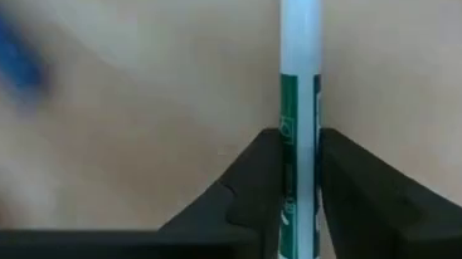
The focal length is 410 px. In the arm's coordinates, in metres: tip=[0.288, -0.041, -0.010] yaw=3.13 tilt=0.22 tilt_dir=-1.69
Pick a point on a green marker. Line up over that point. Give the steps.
Green marker: at (298, 82)
Spot straight below the gripper: (297, 140)
Offset right in the picture ~ 0.000 m
Offset up in the picture ~ 0.016 m
Picture right, in the arm's axes = (cos(yaw), sin(yaw)) = (cos(3.13), sin(3.13)) = (-1.000, 0.012)
Picture up, in the arm's axes = (-sin(yaw), cos(yaw)) = (-0.012, -1.000)
Move = offset right * picture right + offset up * picture up = 0.000 * (-1.000, 0.012) + 0.016 * (-0.012, -1.000) = (0.000, -0.016) m
New position = tip + move = (0.288, -0.041) + (0.000, -0.016) = (0.288, -0.057) m
Distance to move = sqrt(0.000**2 + (-0.016)**2) = 0.016 m
Already lined up (within 0.02 m)? 0.016 < 0.02, so yes
